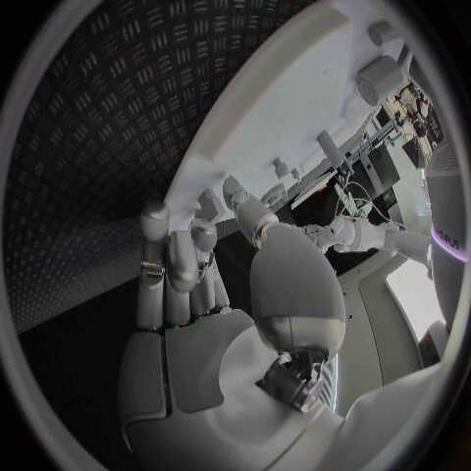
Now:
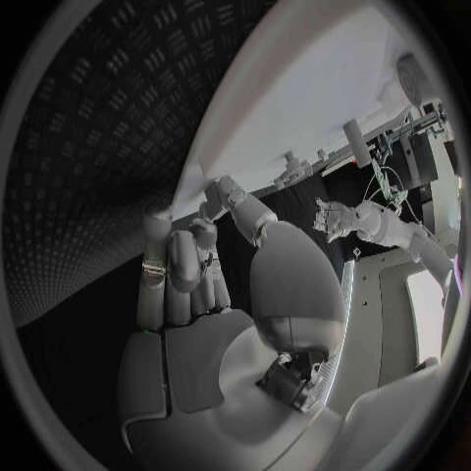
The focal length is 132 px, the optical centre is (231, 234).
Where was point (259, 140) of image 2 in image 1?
[260, 134]
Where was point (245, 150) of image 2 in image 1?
[248, 142]
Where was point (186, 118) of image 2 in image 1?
[201, 103]
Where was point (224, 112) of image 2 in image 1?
[238, 99]
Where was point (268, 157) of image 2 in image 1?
[260, 161]
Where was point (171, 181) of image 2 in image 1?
[167, 180]
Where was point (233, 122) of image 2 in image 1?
[246, 106]
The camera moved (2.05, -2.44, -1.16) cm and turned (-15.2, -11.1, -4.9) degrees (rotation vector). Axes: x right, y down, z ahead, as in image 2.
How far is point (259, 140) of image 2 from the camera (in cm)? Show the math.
Same point in image 1: (260, 134)
Lens distortion: too large to triangulate
Depth by eye ≈ 6.5 cm
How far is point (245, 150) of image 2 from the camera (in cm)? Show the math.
Same point in image 1: (248, 142)
Lens distortion: too large to triangulate
Depth by eye ≈ 6.8 cm
